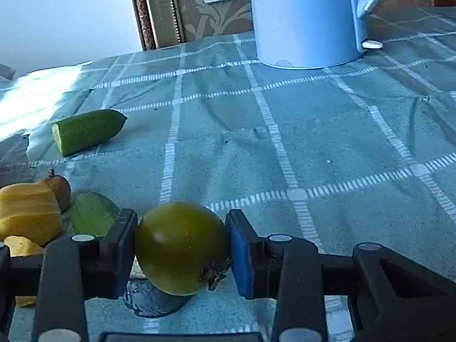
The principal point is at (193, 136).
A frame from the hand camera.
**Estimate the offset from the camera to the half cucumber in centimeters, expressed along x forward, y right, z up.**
[37.9, -8.6, -0.9]

